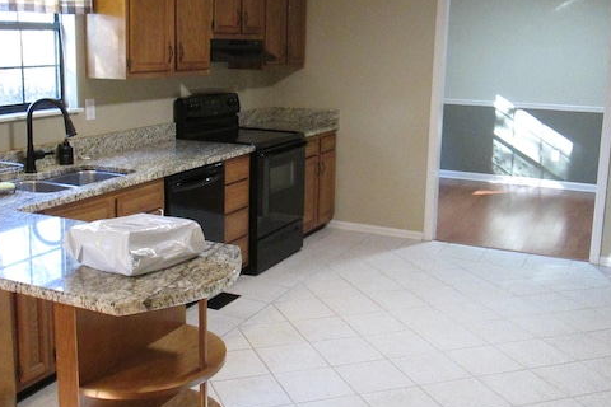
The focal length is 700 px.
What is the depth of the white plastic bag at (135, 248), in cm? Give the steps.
Edge pixels: (68, 254), (203, 233)
Physical span ≈ 36.2 cm
Apparent span = √((203 − 68)² + (254 − 233)²) = 137 px
Distance from the camera = focal length × physical span ÷ apparent span = 700 × 36.2 ÷ 137 = 185.0 cm
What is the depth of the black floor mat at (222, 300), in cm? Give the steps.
Edge pixels: (208, 308), (234, 293)
Physical span ≈ 17.5 cm
Apparent span = √((234 − 208)² + (308 − 293)²) = 30 px
Distance from the camera = focal length × physical span ÷ apparent span = 700 × 17.5 ÷ 30 = 408.3 cm
